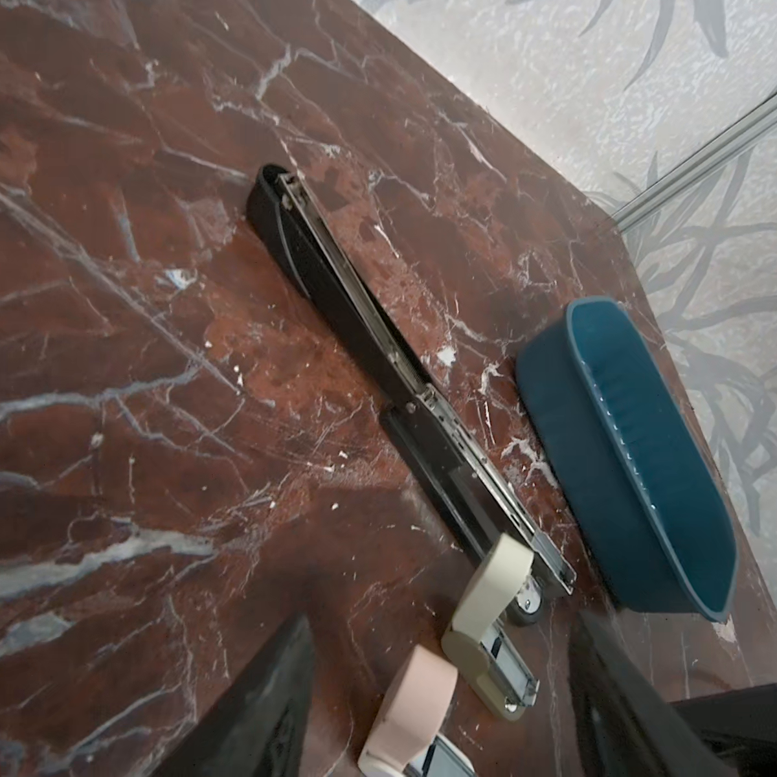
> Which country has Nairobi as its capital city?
Kenya.
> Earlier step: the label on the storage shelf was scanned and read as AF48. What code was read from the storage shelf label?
The code was AF48.
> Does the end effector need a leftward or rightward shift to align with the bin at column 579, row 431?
right
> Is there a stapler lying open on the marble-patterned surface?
Yes, a black stapler is lying open on the surface.
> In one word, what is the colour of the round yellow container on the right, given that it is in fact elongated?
Blue.
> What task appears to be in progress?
The gripper appears to be handling or sorting staplers on a table.
